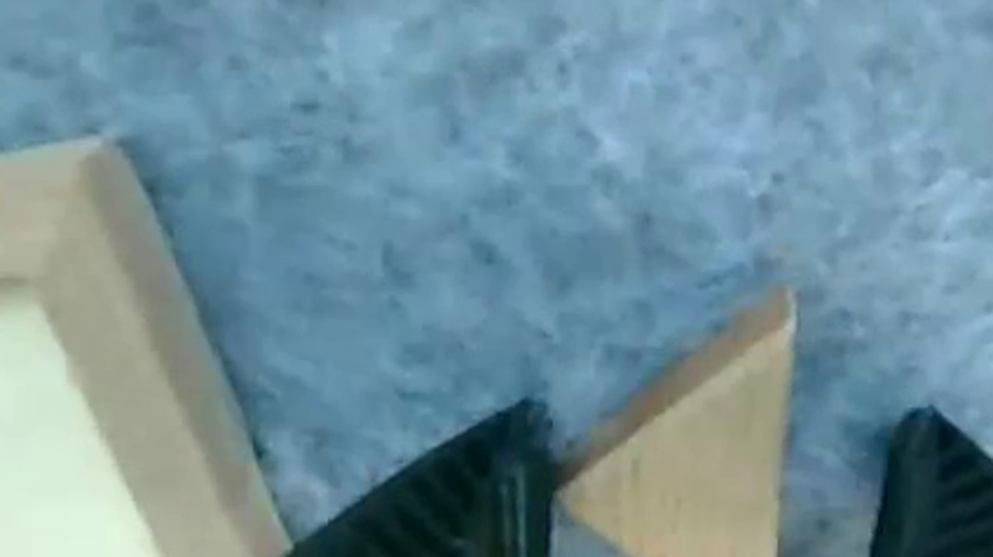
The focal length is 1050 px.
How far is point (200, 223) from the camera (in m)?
0.106
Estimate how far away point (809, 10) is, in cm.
9.6
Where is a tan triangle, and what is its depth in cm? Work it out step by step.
Pixel: (675, 478)
Opposite edges: (580, 455), (780, 472)
Size in pixels = √((780 − 580)² + (472 − 455)²) = 201 px
Physical size ≈ 2.0 cm
Distance from the camera = focal length × physical size / size in pixels = 1050 × 2.0 / 201 = 10.4 cm
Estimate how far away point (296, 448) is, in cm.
11.7
